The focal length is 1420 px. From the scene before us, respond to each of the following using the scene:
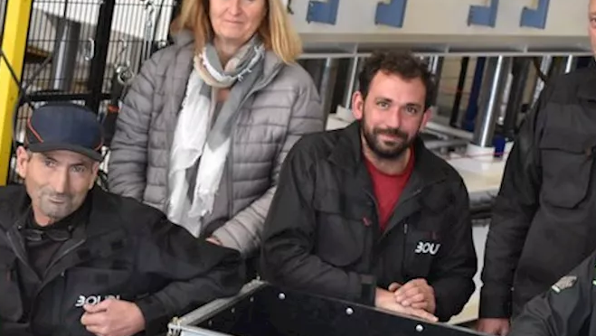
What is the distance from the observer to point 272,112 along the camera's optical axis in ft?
12.0

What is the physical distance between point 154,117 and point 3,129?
0.39 metres

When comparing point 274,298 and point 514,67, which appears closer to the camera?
point 274,298

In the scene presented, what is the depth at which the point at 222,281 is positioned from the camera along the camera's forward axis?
131 inches

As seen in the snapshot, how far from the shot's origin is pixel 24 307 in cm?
327

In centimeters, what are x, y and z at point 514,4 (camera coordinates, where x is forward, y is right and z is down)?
(546, 82, -63)

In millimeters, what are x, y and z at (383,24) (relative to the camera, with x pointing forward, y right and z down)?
(4785, 288, -480)

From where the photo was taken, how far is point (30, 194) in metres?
3.27

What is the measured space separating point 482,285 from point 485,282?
0.12 ft

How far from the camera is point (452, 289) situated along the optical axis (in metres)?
3.54

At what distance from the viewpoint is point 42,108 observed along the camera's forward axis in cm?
325

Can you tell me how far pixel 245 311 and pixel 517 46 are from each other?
108 inches

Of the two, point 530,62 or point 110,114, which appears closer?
point 110,114

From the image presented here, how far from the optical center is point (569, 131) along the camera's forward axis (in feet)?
11.4

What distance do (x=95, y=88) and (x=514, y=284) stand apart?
129 cm

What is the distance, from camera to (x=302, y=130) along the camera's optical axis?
3.68m

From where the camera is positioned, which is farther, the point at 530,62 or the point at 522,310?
the point at 530,62

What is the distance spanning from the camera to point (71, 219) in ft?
10.7

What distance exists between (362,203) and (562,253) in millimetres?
518

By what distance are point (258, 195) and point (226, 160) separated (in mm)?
135

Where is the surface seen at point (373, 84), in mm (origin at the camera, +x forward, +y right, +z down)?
(3396, 179, -199)
